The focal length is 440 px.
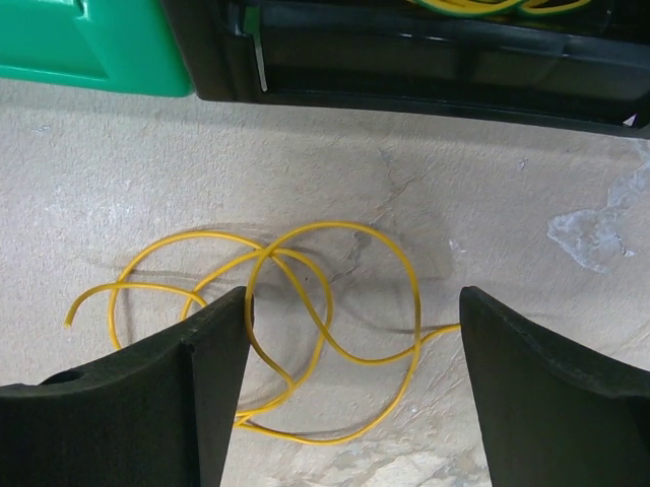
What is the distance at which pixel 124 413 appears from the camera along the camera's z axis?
7.1cm

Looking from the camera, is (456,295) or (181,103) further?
(456,295)

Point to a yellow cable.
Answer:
[272,249]

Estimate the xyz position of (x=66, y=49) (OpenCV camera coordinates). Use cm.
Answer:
(-5.1, -3.9, 9.2)

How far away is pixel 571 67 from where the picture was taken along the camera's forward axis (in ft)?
0.293

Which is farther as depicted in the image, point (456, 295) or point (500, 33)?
point (456, 295)

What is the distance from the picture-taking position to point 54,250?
5.98 inches

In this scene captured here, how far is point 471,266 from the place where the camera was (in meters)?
0.156

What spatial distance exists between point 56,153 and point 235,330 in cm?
7.6

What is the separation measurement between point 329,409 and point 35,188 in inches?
5.20

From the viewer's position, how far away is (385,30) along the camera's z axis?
8.3cm

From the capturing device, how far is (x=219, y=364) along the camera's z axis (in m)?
0.115

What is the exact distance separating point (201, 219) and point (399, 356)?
0.297ft

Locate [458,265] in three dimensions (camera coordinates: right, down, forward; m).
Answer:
(0.048, 0.008, 0.156)

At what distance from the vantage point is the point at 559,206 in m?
0.147

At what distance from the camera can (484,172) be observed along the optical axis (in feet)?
0.465

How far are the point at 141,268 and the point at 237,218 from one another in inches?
1.51

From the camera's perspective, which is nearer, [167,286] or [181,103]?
[181,103]
